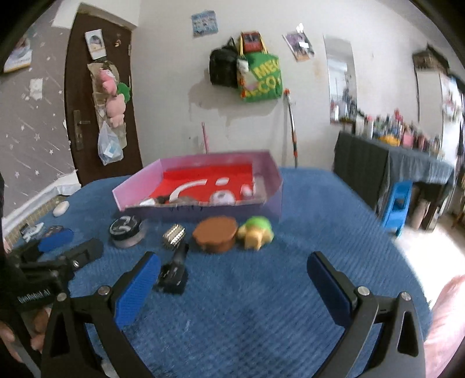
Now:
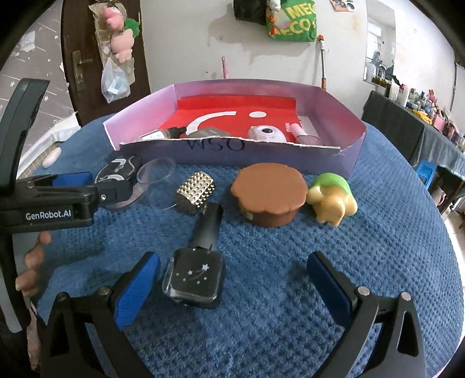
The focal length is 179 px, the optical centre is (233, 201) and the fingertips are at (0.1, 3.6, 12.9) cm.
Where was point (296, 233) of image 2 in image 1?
[232, 255]
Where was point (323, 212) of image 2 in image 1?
[246, 241]
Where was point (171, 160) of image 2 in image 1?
[159, 219]
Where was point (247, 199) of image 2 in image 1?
[200, 237]
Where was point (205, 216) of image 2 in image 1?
[178, 248]
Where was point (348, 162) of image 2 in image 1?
[275, 207]
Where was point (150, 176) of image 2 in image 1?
[146, 228]
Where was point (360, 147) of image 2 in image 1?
[282, 196]
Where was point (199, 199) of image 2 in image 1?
[175, 240]
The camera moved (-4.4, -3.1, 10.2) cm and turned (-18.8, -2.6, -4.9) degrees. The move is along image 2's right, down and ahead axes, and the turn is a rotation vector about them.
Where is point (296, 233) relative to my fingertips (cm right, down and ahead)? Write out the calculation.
In image 1: (232, 255)
Lens distortion: too large to triangulate
Depth ≈ 13.4 cm
Right of the camera ≈ 5.0 cm
Down from the camera ≈ 2.5 cm
Offset = (right, down, depth) - fingertips = (5.0, 2.5, 13.4) - (0.1, 3.6, 12.9) = (4.9, -1.1, 0.5) cm
Between the fingers? maybe
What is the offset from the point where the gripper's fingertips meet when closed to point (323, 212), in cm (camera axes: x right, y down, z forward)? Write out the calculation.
In image 1: (246, 241)
Lens distortion: too large to triangulate
Depth ≈ 12.7 cm
Right of the camera ≈ 7.1 cm
Down from the camera ≈ 0.8 cm
Offset = (right, down, depth) - fingertips = (7.1, 0.8, 12.7) - (0.1, 3.6, 12.9) = (7.0, -2.8, -0.2) cm
Between the fingers? no
